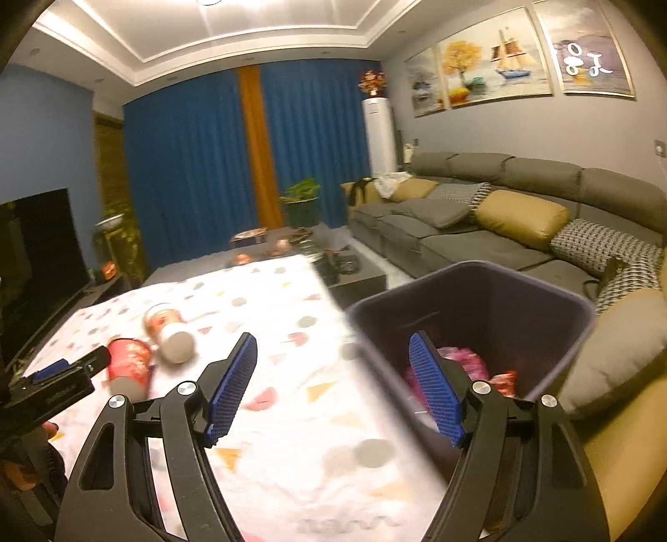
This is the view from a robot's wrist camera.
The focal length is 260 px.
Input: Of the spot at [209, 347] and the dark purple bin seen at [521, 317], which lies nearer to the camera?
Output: dark purple bin seen at [521, 317]
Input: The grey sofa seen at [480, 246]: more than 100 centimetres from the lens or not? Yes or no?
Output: yes
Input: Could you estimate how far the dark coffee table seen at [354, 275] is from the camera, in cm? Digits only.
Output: 107.1
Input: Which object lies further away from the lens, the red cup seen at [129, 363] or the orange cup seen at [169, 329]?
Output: orange cup
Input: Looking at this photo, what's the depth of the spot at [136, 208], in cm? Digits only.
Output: 260.5
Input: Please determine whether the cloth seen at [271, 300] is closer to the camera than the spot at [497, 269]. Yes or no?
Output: no
